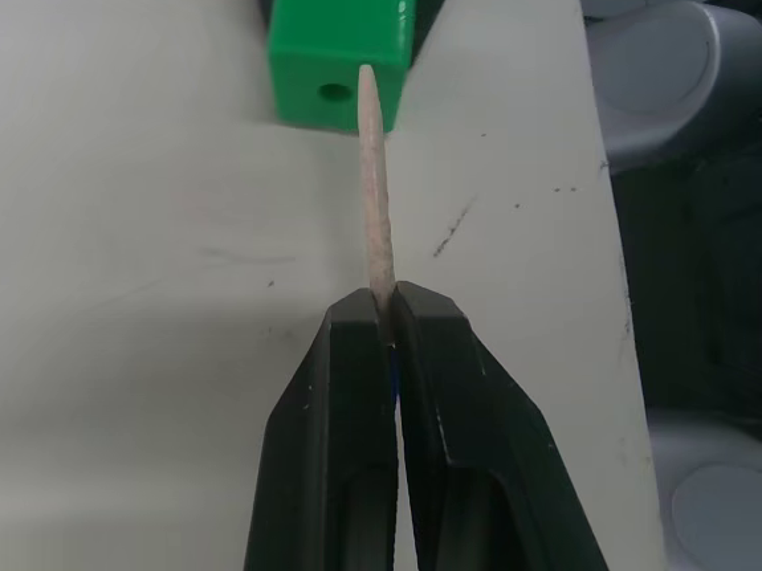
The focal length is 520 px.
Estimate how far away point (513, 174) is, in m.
0.13
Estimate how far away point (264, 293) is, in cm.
11.9
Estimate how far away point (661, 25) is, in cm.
29.2
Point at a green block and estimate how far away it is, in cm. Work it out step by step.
Location: (342, 17)
Opposite edges: (270, 27), (411, 41)
Size in pixels = √((411 - 270)² + (41 - 27)²) = 142 px
Physical size ≈ 2.8 cm
Distance from the camera = focal length · physical size / size in pixels = 520 · 2.8 / 142 = 10.3 cm
